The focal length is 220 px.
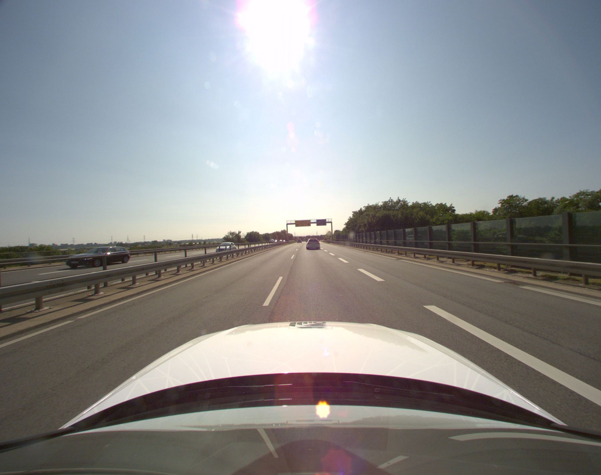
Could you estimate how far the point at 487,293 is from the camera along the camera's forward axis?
5.90 metres

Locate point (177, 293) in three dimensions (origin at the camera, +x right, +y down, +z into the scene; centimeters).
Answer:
(-363, 162, 639)

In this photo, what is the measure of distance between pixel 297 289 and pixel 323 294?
3.37 feet

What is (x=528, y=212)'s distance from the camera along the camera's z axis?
211 feet

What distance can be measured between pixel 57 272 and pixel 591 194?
9785cm

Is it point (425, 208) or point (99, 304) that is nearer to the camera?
point (99, 304)

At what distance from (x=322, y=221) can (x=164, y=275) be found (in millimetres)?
68428

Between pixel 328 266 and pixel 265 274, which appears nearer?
pixel 265 274

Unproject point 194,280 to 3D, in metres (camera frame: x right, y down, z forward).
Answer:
(-4.26, 1.67, 8.66)

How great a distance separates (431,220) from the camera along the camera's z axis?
59.0 meters

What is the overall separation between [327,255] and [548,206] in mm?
76168

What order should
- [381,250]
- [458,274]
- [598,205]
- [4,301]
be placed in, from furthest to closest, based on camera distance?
1. [598,205]
2. [381,250]
3. [458,274]
4. [4,301]

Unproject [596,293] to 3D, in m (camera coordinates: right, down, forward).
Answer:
(6.91, 1.34, 5.33)

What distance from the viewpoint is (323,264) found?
43.4 feet

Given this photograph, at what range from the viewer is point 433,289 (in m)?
6.38

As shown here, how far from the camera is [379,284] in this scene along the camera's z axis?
7104mm

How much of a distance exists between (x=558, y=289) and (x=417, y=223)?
54.6 m

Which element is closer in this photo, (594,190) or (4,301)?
(4,301)

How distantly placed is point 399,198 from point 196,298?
69.4 m

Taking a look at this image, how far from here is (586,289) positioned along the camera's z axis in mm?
5728

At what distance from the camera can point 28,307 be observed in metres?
5.08

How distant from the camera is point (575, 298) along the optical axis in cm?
525

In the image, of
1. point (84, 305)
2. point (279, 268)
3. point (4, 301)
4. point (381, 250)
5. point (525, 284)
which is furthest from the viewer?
point (381, 250)
